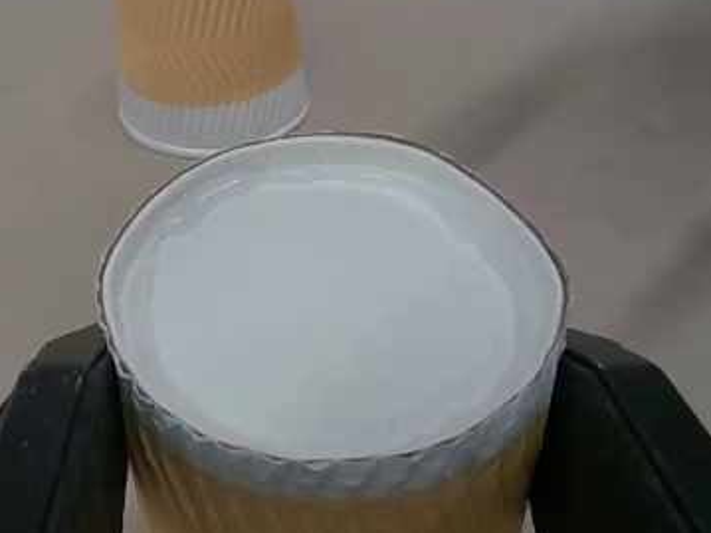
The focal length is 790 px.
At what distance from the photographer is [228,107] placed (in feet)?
0.871

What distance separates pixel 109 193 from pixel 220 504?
0.184 m

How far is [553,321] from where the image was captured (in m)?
0.088

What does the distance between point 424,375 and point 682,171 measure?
0.679 ft

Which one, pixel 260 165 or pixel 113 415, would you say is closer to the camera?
pixel 113 415

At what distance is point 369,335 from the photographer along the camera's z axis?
8.8 centimetres

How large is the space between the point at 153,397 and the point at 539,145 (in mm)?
215

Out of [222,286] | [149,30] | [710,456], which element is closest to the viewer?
[710,456]

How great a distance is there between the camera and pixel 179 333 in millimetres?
86

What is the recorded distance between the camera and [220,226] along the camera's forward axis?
0.102 metres

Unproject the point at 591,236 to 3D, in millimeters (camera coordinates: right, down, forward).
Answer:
(67, -8, 237)

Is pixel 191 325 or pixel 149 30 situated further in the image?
pixel 149 30

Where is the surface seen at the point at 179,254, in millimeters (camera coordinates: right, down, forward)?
(-22, -2, 97)

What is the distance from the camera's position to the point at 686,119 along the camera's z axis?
0.286 meters

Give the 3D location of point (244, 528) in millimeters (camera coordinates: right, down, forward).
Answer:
(-11, 27, 79)

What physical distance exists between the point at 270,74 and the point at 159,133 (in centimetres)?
4.3

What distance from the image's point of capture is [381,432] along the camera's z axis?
0.251ft

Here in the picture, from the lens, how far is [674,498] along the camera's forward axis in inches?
2.68

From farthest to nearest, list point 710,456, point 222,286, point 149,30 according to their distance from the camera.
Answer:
point 149,30 → point 222,286 → point 710,456

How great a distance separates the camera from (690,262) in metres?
0.230

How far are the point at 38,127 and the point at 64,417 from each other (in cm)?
22.8

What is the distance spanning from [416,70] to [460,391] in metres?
0.244

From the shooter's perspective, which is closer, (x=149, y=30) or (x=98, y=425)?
(x=98, y=425)
